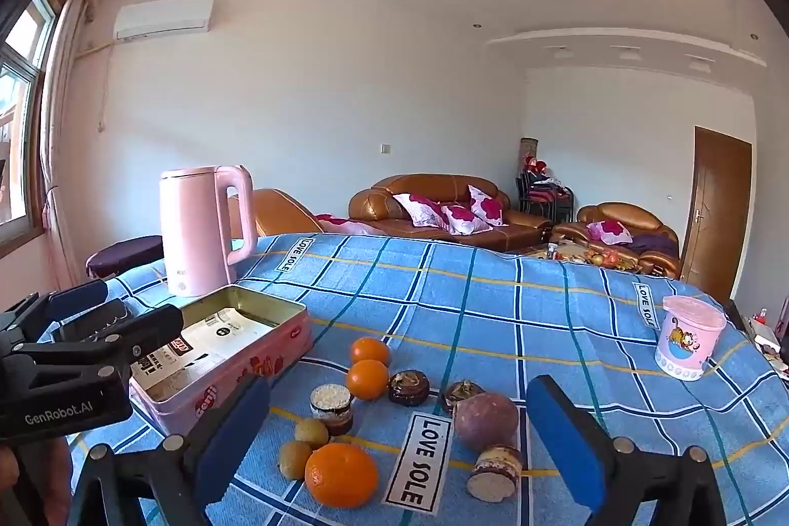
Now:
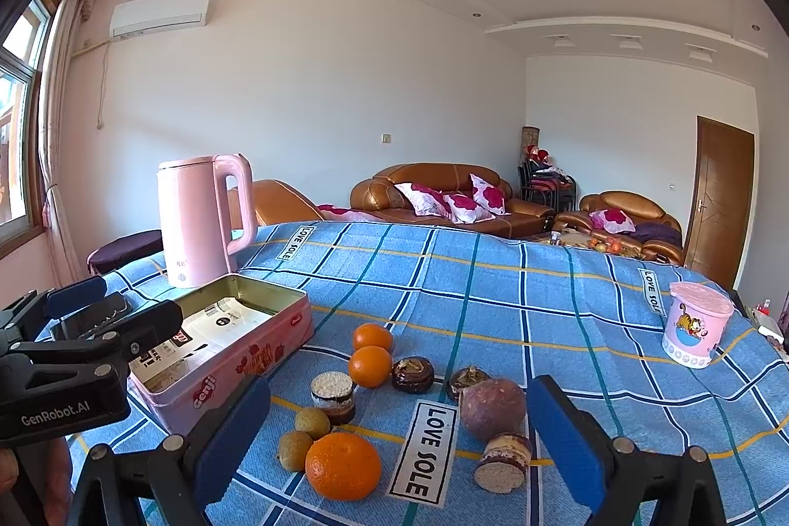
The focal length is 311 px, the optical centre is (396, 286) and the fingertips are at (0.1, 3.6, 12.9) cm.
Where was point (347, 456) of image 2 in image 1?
[345, 465]
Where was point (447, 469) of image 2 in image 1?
[441, 479]
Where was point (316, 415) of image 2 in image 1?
[315, 426]
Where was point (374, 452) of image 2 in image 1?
[371, 462]
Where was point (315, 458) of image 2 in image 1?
[314, 467]
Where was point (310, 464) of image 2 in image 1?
[310, 472]
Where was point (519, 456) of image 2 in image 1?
[510, 467]
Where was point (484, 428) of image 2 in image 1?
[476, 440]
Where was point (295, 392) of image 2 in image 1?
[295, 404]
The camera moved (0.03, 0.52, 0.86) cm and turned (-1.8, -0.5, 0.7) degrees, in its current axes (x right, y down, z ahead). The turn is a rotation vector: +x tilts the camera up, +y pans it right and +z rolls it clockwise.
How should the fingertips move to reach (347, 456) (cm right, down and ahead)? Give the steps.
In image 1: (345, 465)
Lens distortion: too large to triangulate
Depth ≈ 15.8 cm
Right of the camera ≈ -2.8 cm
Down from the camera ≈ 9.7 cm
From the fingertips = (right, down, depth) − fingertips = (-2.8, 9.7, 15.8) − (0.1, 3.6, 12.9) = (-2.9, 6.1, 2.9) cm
If I closed now, would that point be between the fingertips? no
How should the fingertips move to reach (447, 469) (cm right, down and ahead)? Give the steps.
In image 1: (441, 479)
Lens distortion: too large to triangulate
Depth ≈ 18.2 cm
Right of the camera ≈ 3.4 cm
Down from the camera ≈ 12.3 cm
From the fingertips = (right, down, depth) − fingertips = (3.4, 12.3, 18.2) − (0.1, 3.6, 12.9) = (3.3, 8.7, 5.3) cm
If I closed now, would that point be between the fingertips? no
